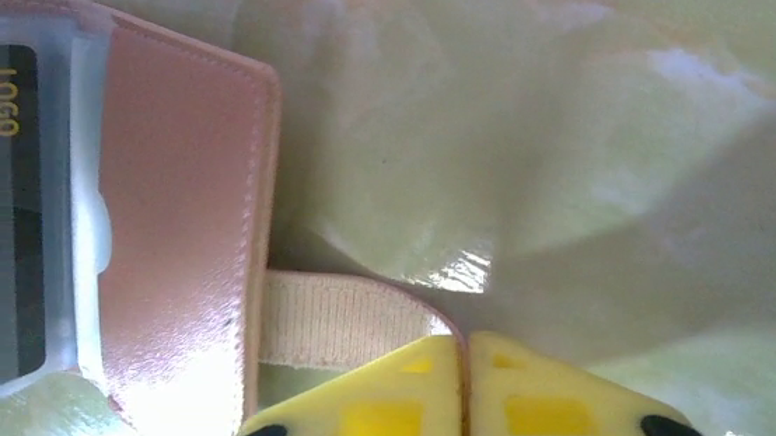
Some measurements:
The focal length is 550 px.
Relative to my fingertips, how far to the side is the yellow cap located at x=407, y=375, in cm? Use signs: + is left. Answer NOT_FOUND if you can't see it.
NOT_FOUND
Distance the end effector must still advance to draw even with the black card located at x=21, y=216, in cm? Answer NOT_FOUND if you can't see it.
3.4
